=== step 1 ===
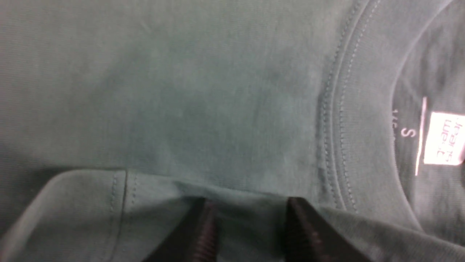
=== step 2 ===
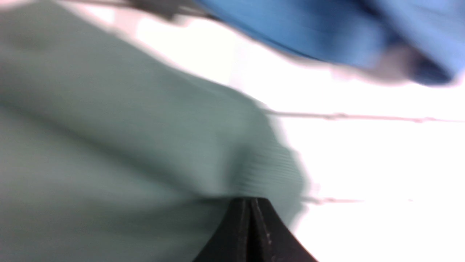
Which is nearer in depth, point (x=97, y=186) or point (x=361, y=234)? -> point (x=97, y=186)
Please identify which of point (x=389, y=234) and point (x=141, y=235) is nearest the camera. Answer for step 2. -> point (x=141, y=235)
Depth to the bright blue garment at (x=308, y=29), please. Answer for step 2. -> approx. 136 mm
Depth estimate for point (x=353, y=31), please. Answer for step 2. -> approx. 136 mm
